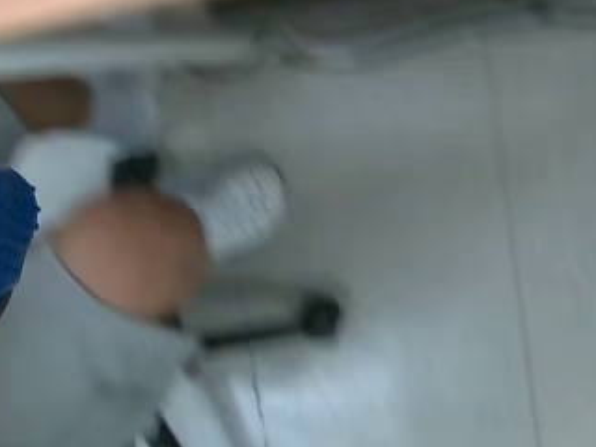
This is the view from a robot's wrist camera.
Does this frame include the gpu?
no
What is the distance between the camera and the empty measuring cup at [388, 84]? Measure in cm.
not visible
